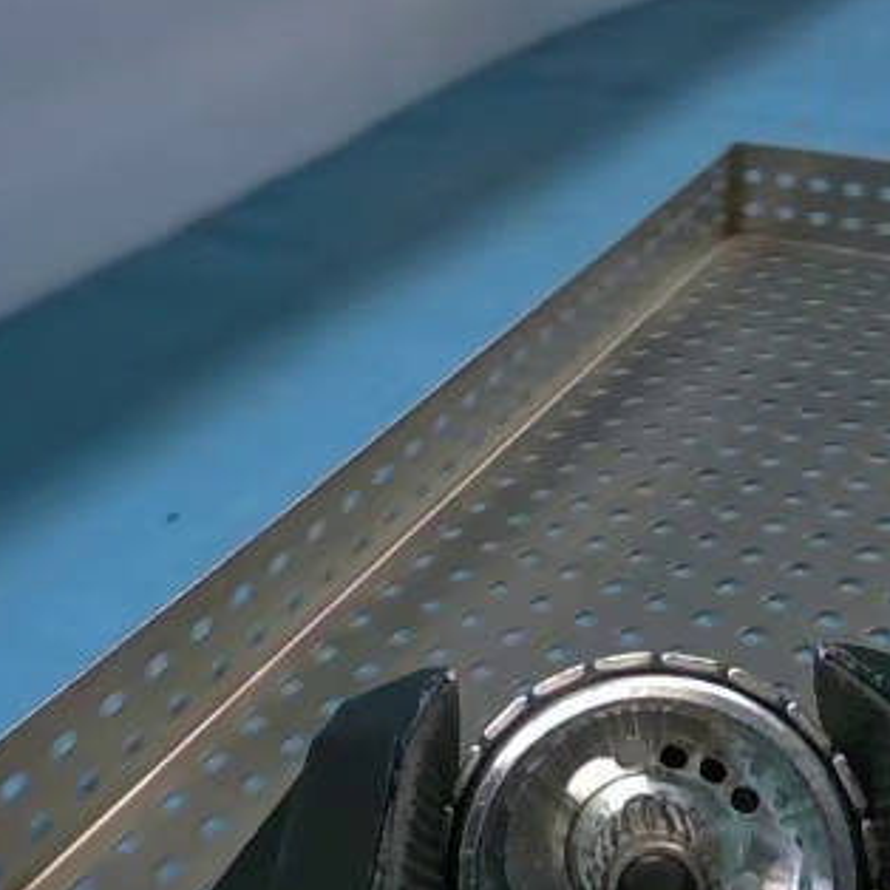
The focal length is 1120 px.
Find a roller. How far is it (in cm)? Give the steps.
Position in the image: (658, 868)
Edges: (452, 880), (871, 880)
Apparent size = 871 - 452 = 419 px
Actual size ≈ 3.1 cm
Distance from the camera = focal length · actual size / apparent size = 1120 · 3.1 / 419 = 8.3 cm
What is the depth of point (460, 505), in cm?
35.3
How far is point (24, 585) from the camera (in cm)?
35.9
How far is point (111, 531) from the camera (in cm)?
37.6
